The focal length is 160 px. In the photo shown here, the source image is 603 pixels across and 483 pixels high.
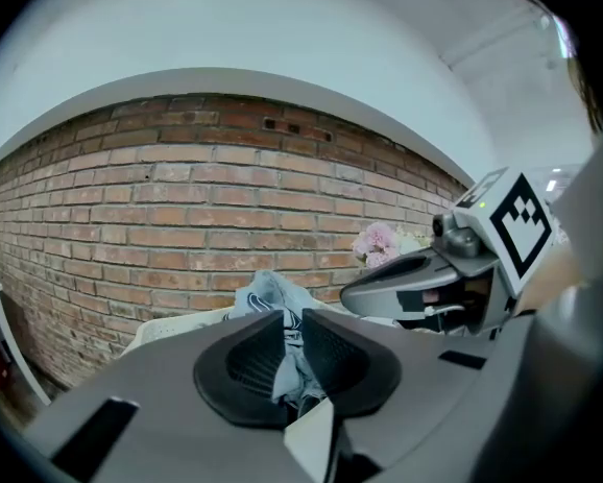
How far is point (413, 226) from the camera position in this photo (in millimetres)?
637

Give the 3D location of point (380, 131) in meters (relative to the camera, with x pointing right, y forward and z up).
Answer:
(0.292, 0.471, 0.397)

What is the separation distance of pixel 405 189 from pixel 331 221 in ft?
1.350

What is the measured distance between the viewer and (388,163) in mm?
560

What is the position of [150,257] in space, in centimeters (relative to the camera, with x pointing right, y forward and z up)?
(-41.1, 32.6, -4.6)

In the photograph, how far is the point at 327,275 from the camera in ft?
1.647

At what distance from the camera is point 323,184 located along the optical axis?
0.474 meters

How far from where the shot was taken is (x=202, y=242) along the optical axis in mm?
374

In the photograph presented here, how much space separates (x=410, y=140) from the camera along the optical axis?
1.572 feet

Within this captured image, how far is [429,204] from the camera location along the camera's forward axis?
2.221 feet

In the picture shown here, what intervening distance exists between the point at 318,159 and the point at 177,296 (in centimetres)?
59.0

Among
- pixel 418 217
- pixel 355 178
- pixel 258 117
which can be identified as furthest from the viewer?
pixel 418 217

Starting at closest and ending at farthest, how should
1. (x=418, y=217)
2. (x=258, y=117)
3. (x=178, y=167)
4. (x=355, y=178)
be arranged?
(x=178, y=167) < (x=258, y=117) < (x=355, y=178) < (x=418, y=217)

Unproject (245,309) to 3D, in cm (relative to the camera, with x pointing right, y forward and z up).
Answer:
(-8.2, 21.6, -10.2)

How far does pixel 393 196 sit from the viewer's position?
1.902 ft

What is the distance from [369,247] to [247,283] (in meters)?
0.338

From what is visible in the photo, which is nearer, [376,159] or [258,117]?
[258,117]

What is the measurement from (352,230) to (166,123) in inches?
26.74

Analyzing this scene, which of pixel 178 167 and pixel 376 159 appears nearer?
pixel 178 167

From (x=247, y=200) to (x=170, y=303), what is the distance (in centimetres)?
37.1

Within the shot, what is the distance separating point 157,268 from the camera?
0.334 m

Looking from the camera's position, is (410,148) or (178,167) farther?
(410,148)

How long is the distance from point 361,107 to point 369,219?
1.203 feet
